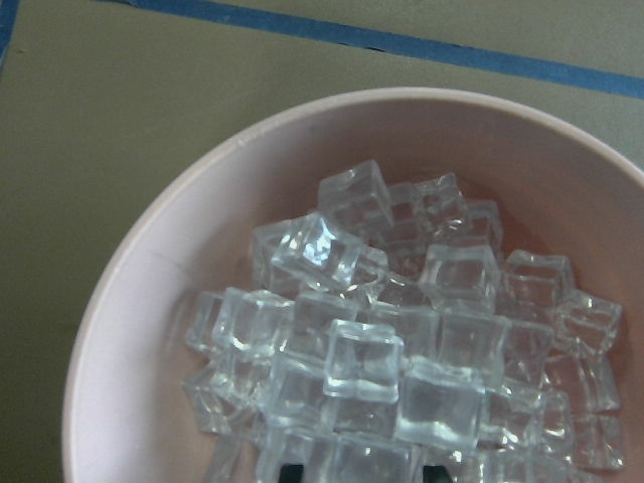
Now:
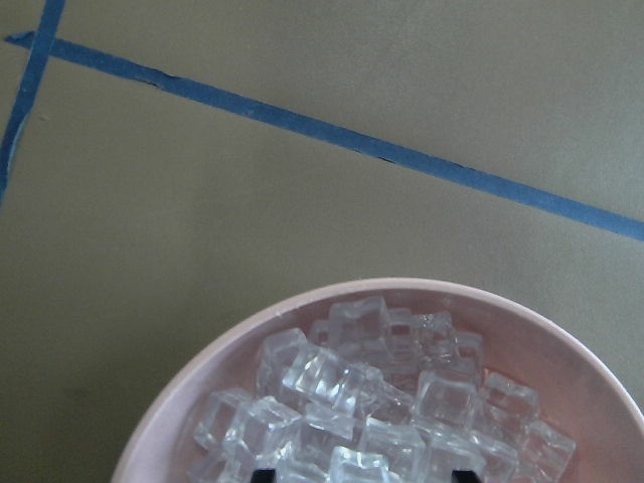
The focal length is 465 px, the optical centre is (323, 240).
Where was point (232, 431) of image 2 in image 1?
[221, 324]
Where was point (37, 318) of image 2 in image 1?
[28, 253]
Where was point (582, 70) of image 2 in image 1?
out of view
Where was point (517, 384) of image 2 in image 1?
[544, 255]
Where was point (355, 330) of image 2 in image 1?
[348, 202]
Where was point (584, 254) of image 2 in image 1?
[609, 126]
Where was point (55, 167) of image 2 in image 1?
[36, 97]
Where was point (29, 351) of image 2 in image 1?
[22, 289]
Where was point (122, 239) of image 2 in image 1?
[107, 164]
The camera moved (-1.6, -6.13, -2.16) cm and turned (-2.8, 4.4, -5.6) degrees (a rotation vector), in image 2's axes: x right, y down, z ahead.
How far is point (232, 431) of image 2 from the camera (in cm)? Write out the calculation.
Match in image 1: (221, 324)
Lens distortion: small
Corrected for the turn = (221, 324) rotated by (2.8, -4.4, 5.6) degrees = (177, 290)
Shift in y = 290 − 431 = -141 px
Pixels from centre = 290 − 240 = 50 px
Depth = (focal length × move down − pixels from centre × move ahead) ÷ shift = (465 × (-6.13) − 50 × (-2.16)) ÷ (-141) = (-2850.45 − (-108)) ÷ (-141) = -2742.45 ÷ (-141) = 19.4 cm
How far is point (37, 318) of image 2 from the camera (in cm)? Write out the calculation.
Match in image 1: (28, 253)
Lens distortion: small
Corrected for the turn = (28, 253) rotated by (2.8, -4.4, 5.6) degrees = (-24, 198)
Shift in y = 198 − 318 = -120 px
Pixels from centre = 198 − 240 = -42 px
Depth = (focal length × move down − pixels from centre × move ahead) ÷ shift = (465 × (-6.13) − (-42) × (-2.16)) ÷ (-120) = (-2850.45 − 90.72) ÷ (-120) = -2941.17 ÷ (-120) = 24.5 cm
